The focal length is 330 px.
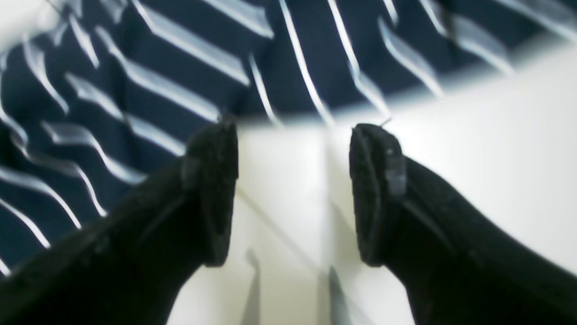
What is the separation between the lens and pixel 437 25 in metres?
0.181

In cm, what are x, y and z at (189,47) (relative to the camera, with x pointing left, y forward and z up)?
(5.9, 19.9, 6.9)

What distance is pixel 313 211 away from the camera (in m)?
0.193

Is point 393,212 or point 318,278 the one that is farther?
point 318,278

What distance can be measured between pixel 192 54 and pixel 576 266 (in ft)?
0.819

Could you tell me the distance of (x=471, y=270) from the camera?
0.059 metres

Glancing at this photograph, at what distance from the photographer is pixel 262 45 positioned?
19.4 centimetres

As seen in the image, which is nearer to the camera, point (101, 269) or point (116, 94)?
point (101, 269)

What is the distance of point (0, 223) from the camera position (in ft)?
0.718

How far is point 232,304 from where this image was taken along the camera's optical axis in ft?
0.659

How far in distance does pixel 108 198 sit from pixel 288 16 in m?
0.156

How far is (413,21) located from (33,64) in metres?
0.235

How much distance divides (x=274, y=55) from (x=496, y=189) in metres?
0.147

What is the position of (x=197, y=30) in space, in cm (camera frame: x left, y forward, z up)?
(5.4, 19.8, 7.8)

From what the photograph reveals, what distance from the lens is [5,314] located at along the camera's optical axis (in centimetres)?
5.0

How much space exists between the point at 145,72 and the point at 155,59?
10 mm

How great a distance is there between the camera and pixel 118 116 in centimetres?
20.6

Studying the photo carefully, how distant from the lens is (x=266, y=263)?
0.197 m

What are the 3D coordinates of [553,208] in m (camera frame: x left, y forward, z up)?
(-0.147, 0.175, -0.026)
